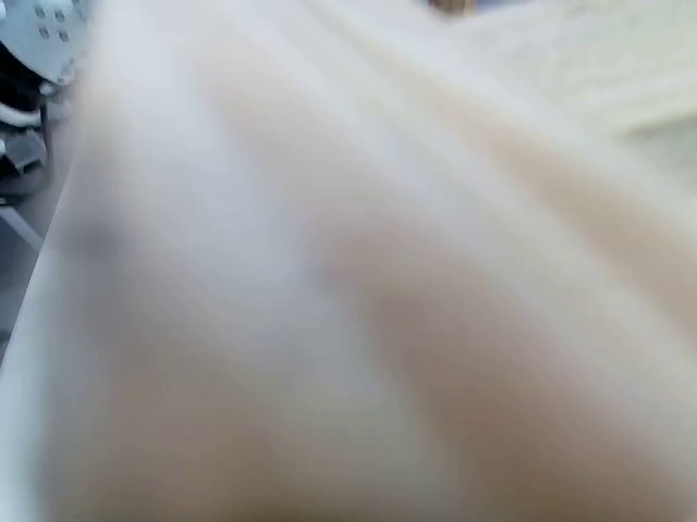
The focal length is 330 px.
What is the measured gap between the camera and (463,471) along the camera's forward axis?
0.092m

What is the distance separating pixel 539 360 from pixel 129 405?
131mm

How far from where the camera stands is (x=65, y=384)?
0.110 metres

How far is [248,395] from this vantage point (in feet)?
0.326

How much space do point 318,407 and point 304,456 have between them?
0.013m

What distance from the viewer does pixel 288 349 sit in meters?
0.106

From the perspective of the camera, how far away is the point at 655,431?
9.6 centimetres

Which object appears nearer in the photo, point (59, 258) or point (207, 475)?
point (207, 475)

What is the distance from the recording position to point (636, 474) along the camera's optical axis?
0.090 metres

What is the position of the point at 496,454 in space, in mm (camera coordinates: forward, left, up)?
(95, -44, -46)

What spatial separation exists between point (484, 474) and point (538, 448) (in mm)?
18

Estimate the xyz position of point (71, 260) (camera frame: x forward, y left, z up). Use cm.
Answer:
(13.1, 10.7, 1.2)

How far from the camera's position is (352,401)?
0.099 meters

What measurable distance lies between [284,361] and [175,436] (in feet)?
0.121

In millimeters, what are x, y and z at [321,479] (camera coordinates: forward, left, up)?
(89, 5, -51)

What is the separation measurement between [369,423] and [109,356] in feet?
0.291

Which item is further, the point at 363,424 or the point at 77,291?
the point at 77,291

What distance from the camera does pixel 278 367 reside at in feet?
0.339

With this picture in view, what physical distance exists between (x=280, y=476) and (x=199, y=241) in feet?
0.281

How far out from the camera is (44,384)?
111 millimetres
